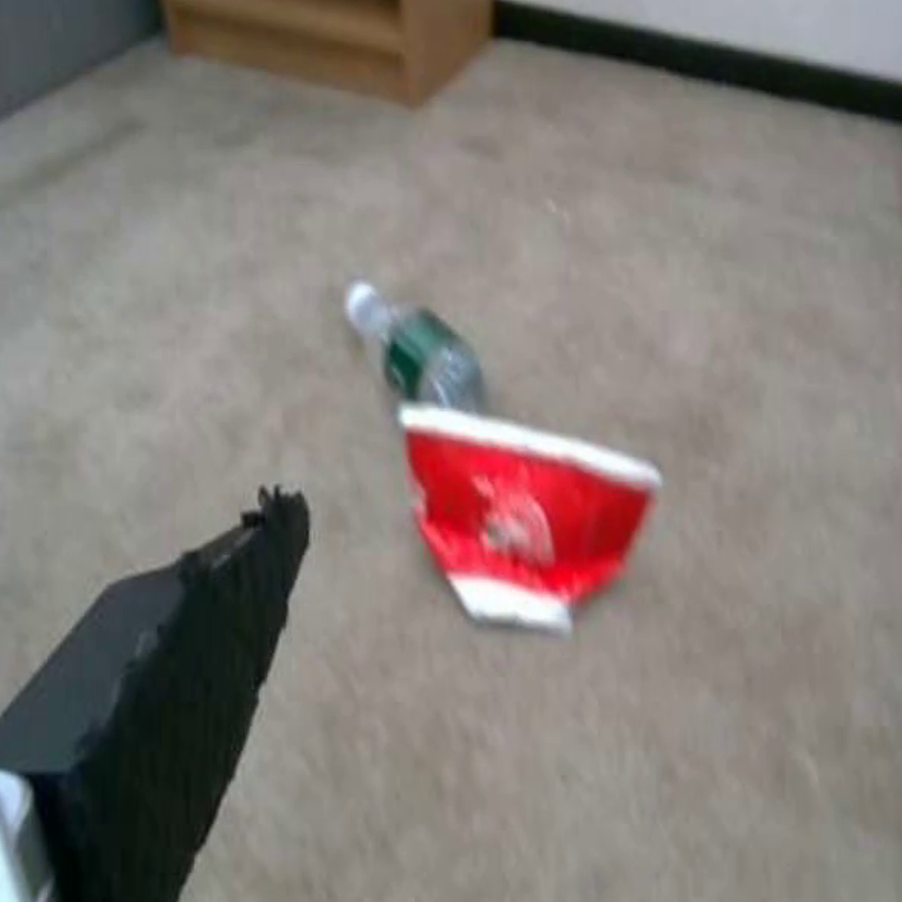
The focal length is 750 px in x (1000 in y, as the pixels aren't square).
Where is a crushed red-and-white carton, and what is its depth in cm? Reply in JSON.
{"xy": [528, 515], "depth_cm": 46.0}
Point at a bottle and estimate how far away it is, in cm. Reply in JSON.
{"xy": [431, 367], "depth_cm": 54.6}
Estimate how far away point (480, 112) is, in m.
1.038
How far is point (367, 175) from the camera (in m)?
0.883
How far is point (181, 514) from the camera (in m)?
0.514
